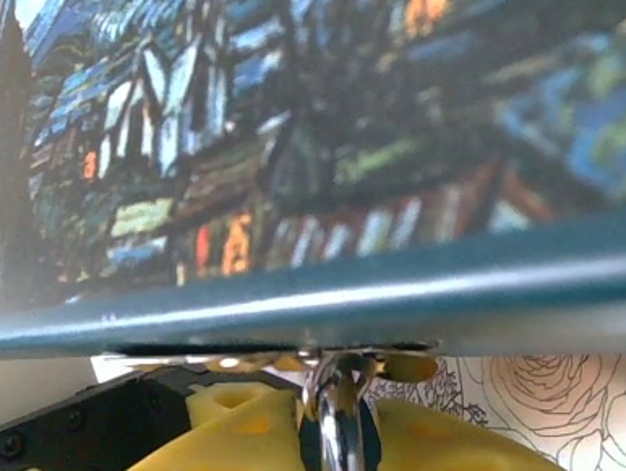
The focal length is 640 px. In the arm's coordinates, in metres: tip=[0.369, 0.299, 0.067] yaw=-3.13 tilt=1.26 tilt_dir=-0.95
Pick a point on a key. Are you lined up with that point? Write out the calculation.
Key: at (339, 458)
Spot straight below the gripper: (583, 438)
Gap right in the picture ≈ 0.023 m (measured in the arm's xy plane; from this camera angle, the point appears left of the landing spot)
Gap up in the picture ≈ -0.006 m
Picture right, in the arm's axes = (cos(yaw), sin(yaw)) = (cos(-3.13), sin(-3.13)) = (-1.000, -0.012)
Picture up, in the arm's axes = (-sin(yaw), cos(yaw)) = (0.012, -1.000)
Move = gap right * picture right + gap up * picture up = 0.023 * (-1.000, -0.012) + (-0.006) * (0.012, -1.000) = (-0.023, 0.006) m
Target = tip + move = (0.369, 0.299) + (-0.023, 0.006) = (0.346, 0.305) m
Distance to move = sqrt((-0.023)^2 + 0.006^2) = 0.024 m
Lined up (within 0.02 m)? 0.024 >= 0.02, so no
